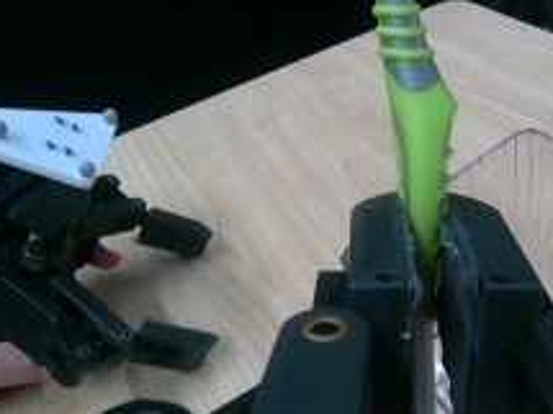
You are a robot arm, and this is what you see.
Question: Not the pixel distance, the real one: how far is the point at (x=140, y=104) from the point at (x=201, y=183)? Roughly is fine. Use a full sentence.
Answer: The 3D distance between the point at (x=140, y=104) and the point at (x=201, y=183) comes to 49 cm.

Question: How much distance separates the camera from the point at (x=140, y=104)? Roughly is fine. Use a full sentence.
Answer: From the lens, the point at (x=140, y=104) is about 88 cm away.

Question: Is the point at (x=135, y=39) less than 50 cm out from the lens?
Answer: no

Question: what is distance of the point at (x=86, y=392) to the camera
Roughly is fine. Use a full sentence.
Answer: The point at (x=86, y=392) lies at roughly 31 cm from the camera.

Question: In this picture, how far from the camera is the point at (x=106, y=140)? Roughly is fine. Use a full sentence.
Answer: In this image, the depth of the point at (x=106, y=140) is roughly 28 cm.

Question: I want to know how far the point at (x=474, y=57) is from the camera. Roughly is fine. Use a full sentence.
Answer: In this image, the depth of the point at (x=474, y=57) is roughly 48 cm.

